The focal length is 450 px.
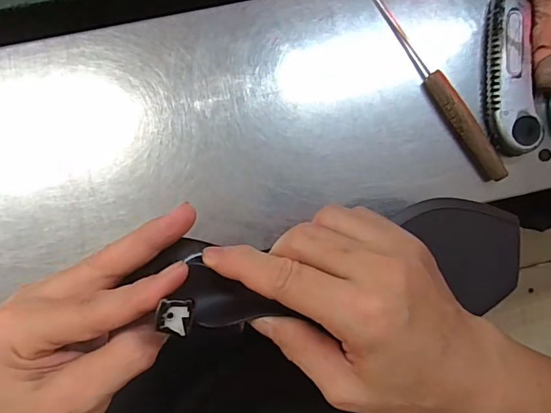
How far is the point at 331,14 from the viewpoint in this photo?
36.4 cm

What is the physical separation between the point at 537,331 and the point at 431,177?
3.481ft

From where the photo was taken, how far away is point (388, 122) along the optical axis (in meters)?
0.362

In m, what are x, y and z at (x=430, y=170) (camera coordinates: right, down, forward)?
(0.128, -0.030, 0.360)

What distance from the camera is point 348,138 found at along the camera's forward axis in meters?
0.360

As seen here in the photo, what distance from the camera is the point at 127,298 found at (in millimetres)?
204

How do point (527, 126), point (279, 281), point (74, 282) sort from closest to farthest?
point (279, 281) → point (74, 282) → point (527, 126)

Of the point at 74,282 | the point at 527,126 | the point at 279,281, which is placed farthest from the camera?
the point at 527,126

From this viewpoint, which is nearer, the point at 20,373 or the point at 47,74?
the point at 20,373

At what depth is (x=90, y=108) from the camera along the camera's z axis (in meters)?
0.364

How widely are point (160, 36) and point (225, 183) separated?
127mm

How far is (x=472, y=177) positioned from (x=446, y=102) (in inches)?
2.61

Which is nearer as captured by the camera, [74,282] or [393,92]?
[74,282]

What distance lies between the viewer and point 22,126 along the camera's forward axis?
1.196 feet

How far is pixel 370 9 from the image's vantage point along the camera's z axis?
0.364 meters

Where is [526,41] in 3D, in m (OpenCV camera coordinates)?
(0.198, -0.130, 0.343)

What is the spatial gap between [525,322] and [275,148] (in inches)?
44.66

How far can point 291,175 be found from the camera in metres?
0.360

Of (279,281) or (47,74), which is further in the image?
(47,74)

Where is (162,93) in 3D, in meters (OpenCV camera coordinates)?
(-0.088, -0.089, 0.364)

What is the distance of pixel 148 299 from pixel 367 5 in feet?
0.958

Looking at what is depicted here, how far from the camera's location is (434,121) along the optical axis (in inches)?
14.25

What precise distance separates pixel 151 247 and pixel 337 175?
0.183 m
